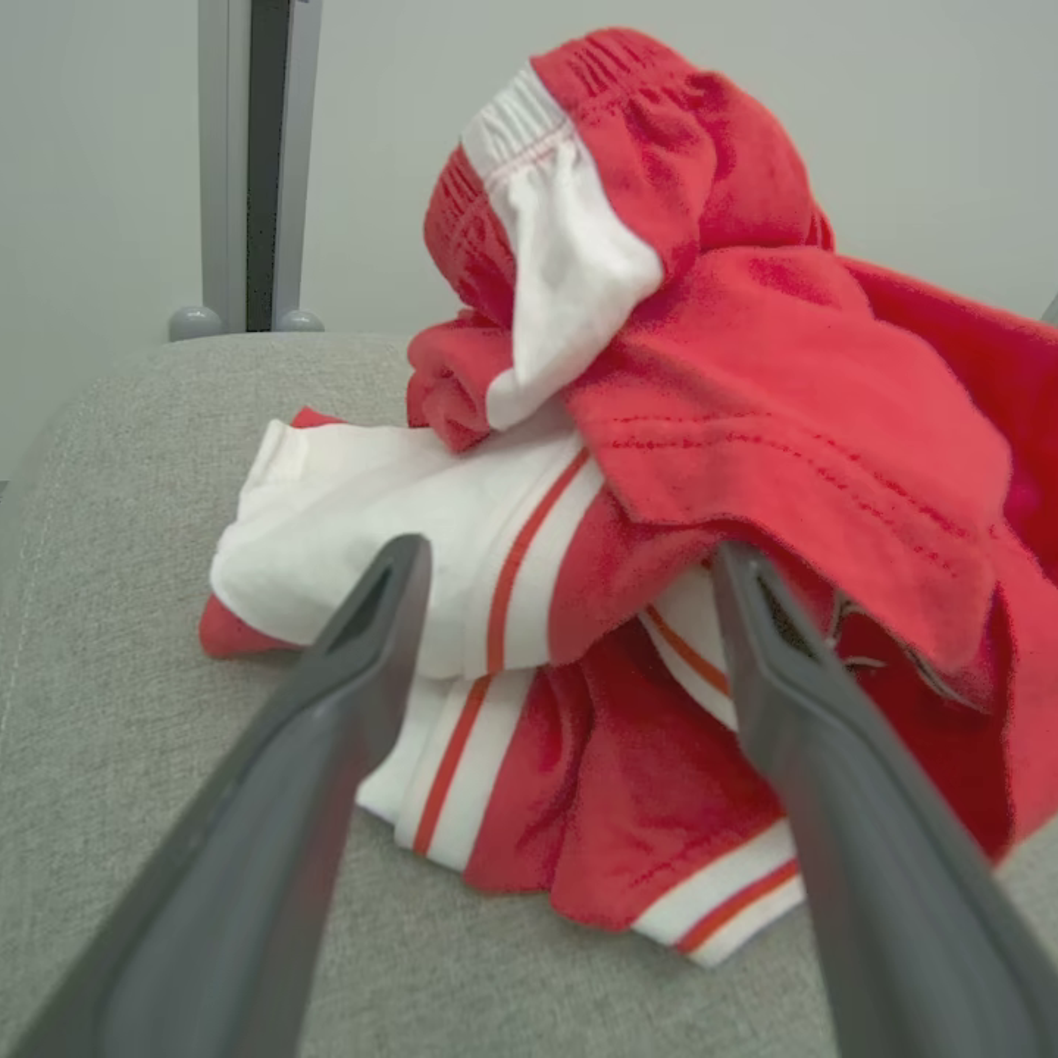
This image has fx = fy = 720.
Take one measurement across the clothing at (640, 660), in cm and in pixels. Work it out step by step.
Real span ≈ 14.6 cm
Opposite edges: (476, 885), (919, 281)
Apparent span = √((919 - 476)² + (885 - 281)²) = 749 px
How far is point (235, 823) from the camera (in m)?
0.06
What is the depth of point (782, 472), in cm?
10.1
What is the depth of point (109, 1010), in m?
0.05
